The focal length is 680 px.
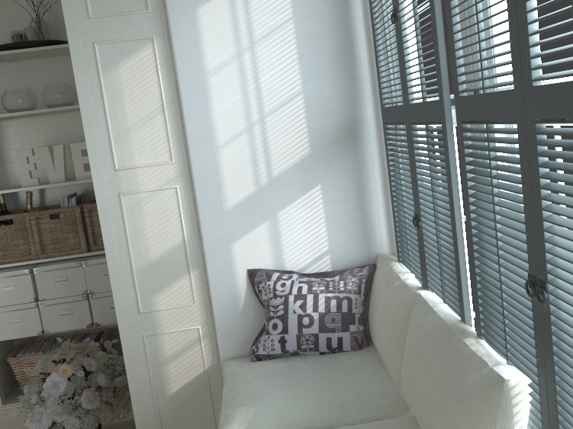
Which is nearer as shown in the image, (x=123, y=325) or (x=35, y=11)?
(x=123, y=325)

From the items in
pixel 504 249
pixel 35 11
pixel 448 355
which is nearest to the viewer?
pixel 504 249

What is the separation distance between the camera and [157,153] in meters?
2.81

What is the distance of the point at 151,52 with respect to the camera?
2.75 meters

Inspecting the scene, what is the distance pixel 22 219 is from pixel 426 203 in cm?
257

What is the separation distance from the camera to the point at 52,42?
12.3ft

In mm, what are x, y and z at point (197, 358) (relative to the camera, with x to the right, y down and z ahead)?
(-379, 619, 2925)

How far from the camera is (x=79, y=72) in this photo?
2.75 m

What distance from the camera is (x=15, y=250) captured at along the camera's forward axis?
12.7 feet

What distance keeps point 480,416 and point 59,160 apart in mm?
3031

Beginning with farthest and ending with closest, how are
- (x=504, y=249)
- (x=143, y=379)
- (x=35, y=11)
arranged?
(x=35, y=11), (x=143, y=379), (x=504, y=249)

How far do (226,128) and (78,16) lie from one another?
721mm

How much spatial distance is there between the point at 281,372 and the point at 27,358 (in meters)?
1.94

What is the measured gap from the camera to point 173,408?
295 cm

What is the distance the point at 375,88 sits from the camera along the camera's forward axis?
2.78 metres

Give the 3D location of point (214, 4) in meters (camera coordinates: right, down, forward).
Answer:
(-0.29, -0.84, 2.71)

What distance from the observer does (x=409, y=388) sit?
77.7 inches

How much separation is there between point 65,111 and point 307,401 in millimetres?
2486

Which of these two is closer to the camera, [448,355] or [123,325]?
[448,355]

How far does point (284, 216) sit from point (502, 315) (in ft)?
4.64

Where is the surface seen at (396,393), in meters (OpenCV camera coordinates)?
(0.36, 0.59, 2.22)

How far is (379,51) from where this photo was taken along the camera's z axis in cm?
249
